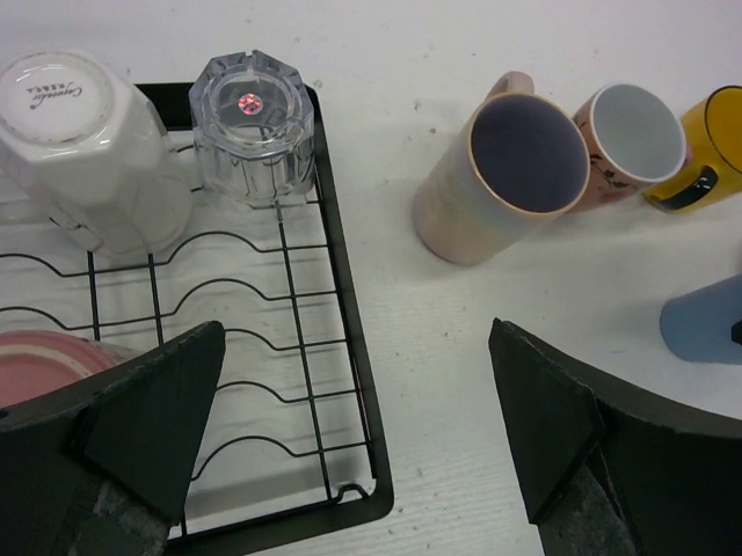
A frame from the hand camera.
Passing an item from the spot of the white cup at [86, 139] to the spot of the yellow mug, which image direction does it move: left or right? Right.
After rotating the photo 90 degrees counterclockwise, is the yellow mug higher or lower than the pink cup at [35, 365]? Higher.
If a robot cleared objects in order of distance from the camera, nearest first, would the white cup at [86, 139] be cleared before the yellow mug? Yes.
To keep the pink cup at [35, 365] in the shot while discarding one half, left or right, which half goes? Right.
